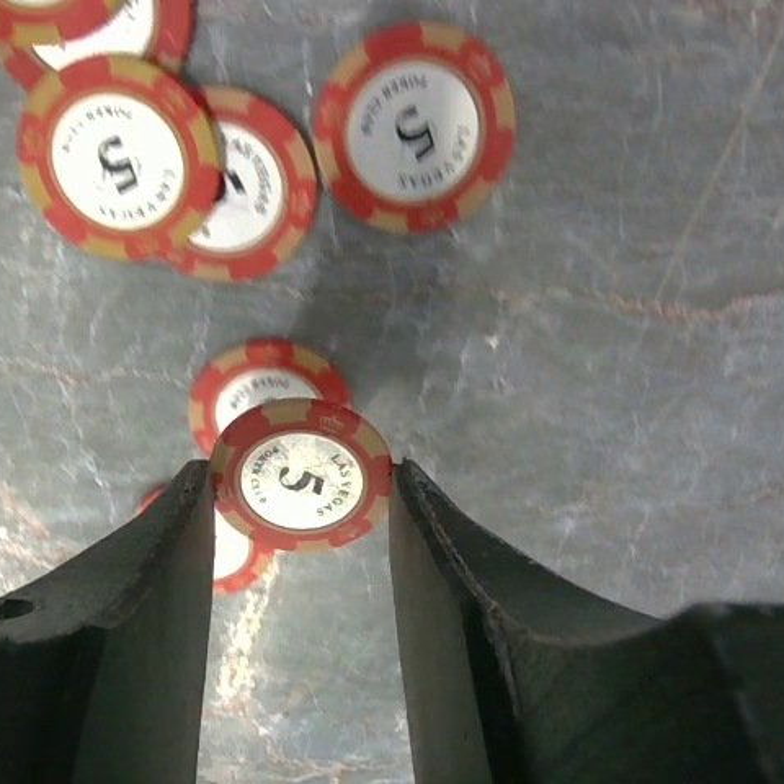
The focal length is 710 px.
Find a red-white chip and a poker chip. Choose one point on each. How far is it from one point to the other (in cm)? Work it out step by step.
Red-white chip: at (270, 368), depth: about 16.6 cm
Poker chip: at (414, 121), depth: about 13.9 cm
Offset across the image: about 5.6 cm
Depth offset = 16.6 - 13.9 = 2.7 cm
Straight-line distance = sqrt(offset across the image^2 + depth offset^2) = sqrt(5.6^2 + 2.7^2) = 6.2 cm
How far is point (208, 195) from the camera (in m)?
0.14
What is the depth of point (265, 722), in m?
0.23
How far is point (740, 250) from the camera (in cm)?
15.4
